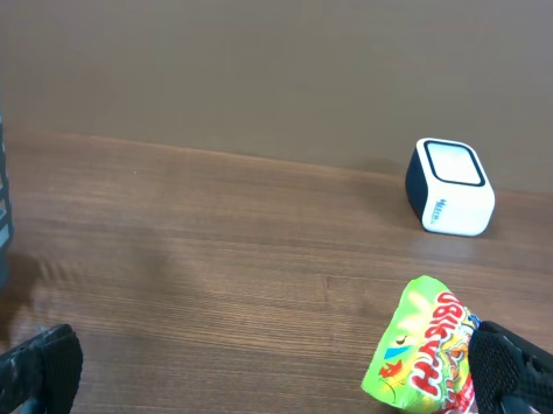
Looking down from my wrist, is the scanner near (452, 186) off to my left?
No.
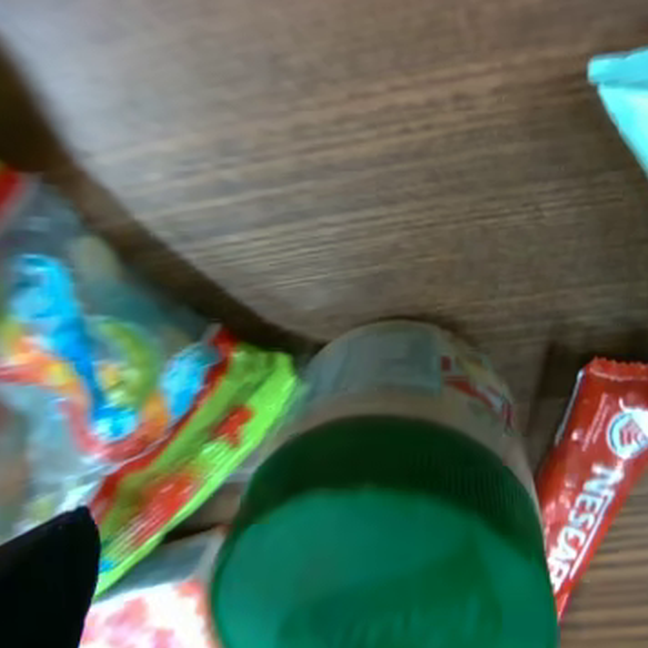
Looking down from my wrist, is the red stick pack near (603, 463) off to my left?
No.
